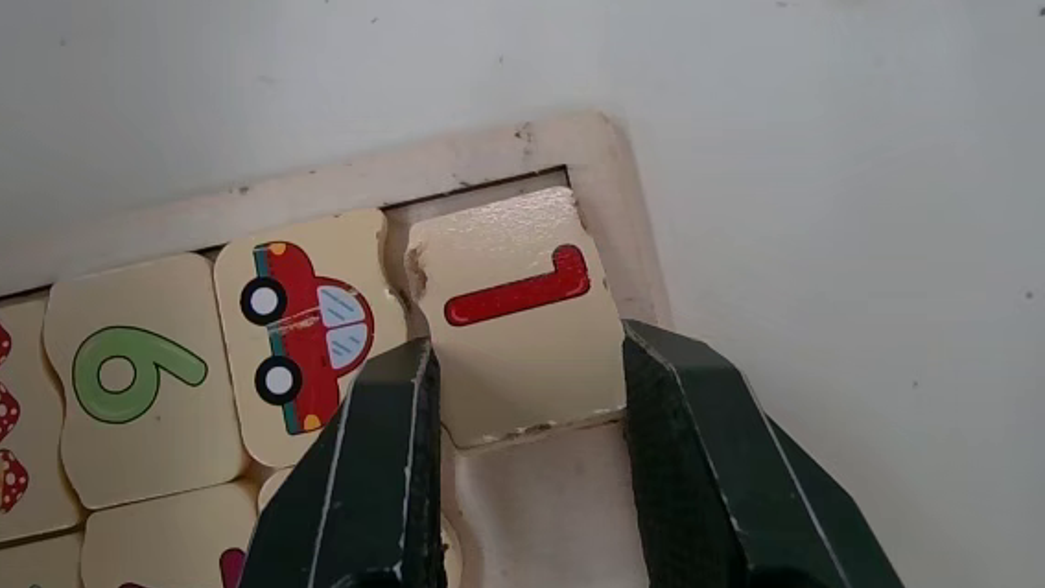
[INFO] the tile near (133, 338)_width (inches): 1.0
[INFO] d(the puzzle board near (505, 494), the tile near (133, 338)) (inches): 2.4
